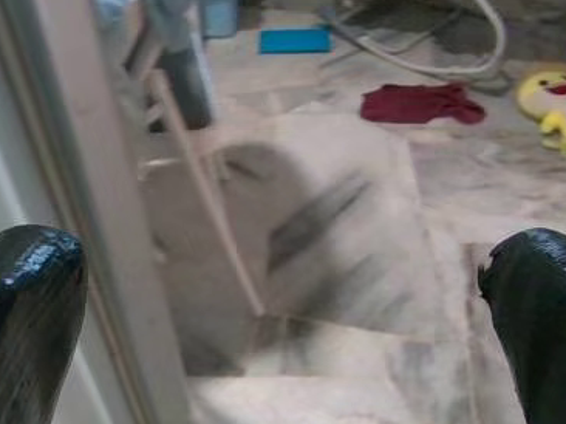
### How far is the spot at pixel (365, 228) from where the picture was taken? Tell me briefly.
About 1273 millimetres.

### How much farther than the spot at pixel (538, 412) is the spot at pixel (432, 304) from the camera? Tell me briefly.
Close to 1032 millimetres.

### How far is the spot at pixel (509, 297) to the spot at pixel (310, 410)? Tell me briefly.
That's roughly 913 millimetres.

